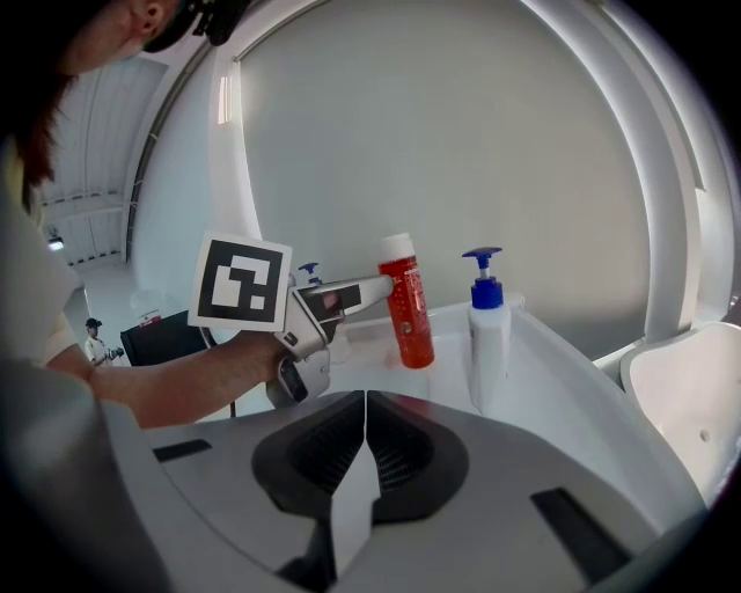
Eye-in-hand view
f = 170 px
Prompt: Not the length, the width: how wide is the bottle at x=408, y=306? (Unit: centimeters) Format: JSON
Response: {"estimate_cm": 5.2}

